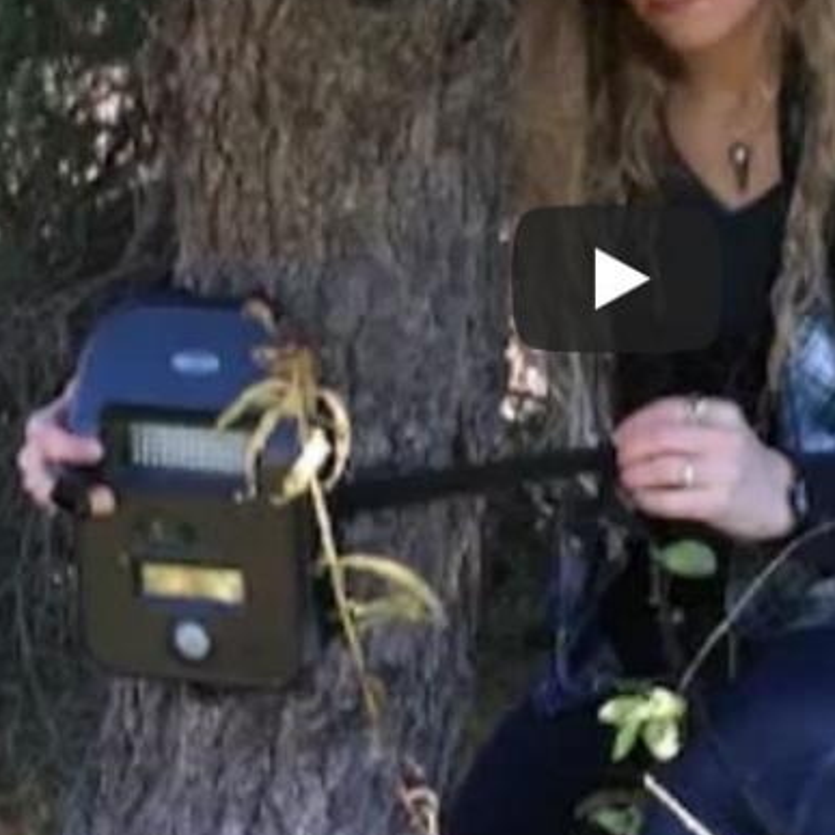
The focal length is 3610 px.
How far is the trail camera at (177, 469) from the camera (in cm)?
301.6
